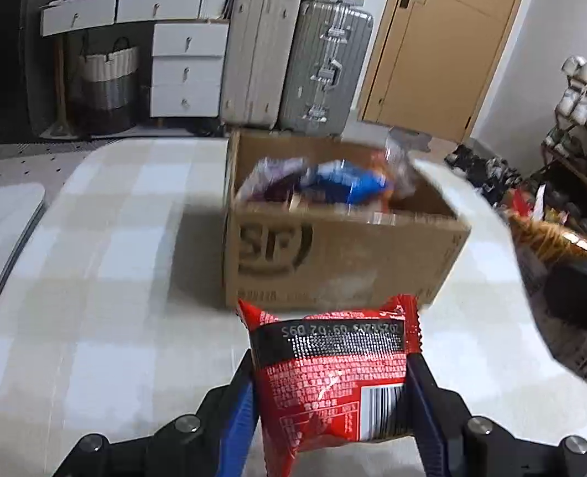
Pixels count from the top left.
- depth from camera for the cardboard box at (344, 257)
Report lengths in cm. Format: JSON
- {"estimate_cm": 26.4}
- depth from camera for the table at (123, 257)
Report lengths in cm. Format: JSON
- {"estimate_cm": 32.6}
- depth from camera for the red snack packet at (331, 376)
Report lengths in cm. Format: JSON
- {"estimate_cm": 9.0}
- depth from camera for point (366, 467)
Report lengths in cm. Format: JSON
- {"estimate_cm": 19.8}
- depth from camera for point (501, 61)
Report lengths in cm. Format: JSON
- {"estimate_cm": 197.3}
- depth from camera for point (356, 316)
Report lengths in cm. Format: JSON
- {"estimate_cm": 10.3}
